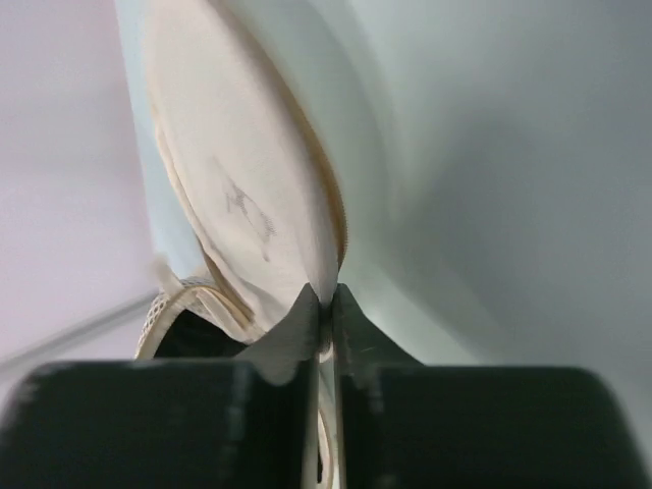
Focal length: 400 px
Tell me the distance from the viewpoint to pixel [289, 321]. About 4.2 inches
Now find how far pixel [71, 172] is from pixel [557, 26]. About 18.2 inches
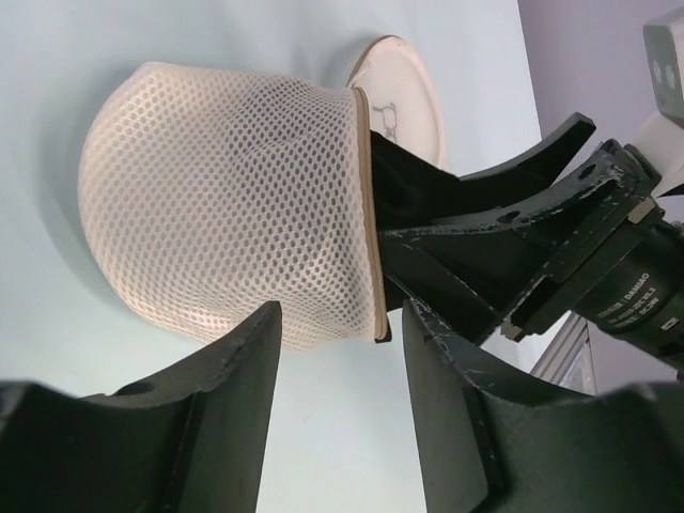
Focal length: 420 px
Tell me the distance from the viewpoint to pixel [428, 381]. About 4.1 inches
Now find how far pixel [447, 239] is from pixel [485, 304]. About 1.4 inches
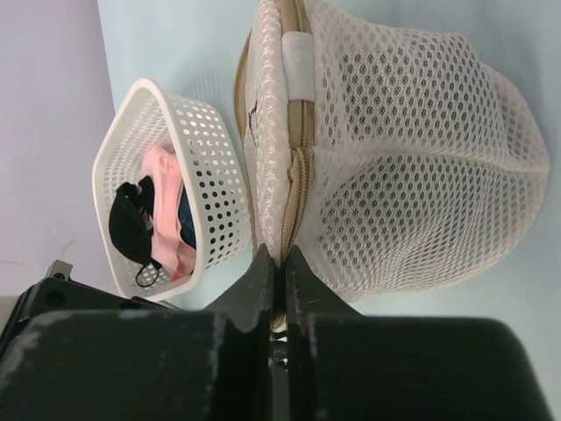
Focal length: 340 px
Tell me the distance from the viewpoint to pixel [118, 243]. About 20.0 inches
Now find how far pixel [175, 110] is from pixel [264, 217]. About 10.4 inches
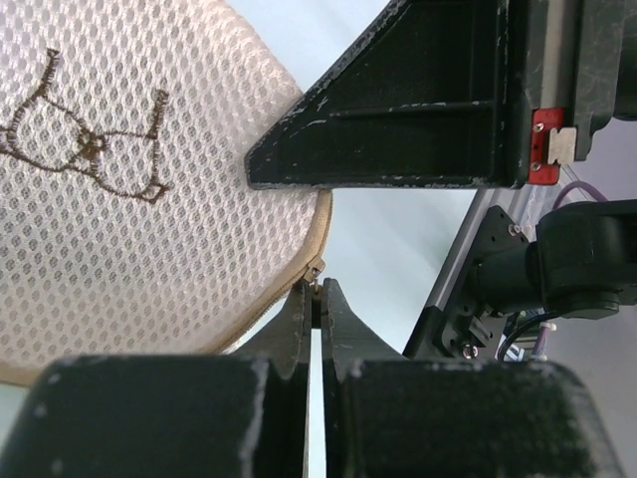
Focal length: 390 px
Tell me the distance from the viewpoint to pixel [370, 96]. About 5.1 inches
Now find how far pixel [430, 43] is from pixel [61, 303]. About 6.1 inches
